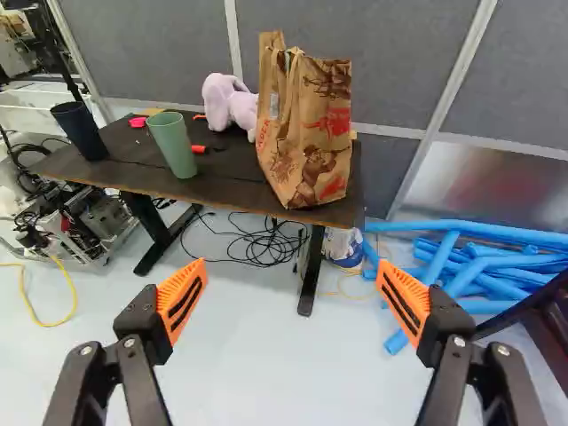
Q: What's the 3D distance the paper bag seen at (306, 124) to the dark cup seen at (80, 130), in mm? Format: JSON
A: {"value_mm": 737}
Q: How far from the camera would you say the pink plush toy seen at (231, 106) is, in mm? Format: JSON
A: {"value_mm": 793}
Q: Find the real distance, not the image one, between the green cup seen at (171, 145) and the pink plush toy seen at (231, 106). Report lengths in mm. Format: JSON
A: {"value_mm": 339}
Q: What's farther from the viewpoint: the paper bag seen at (306, 124) or the dark cup seen at (80, 130)? Format: JSON
A: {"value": "dark cup"}
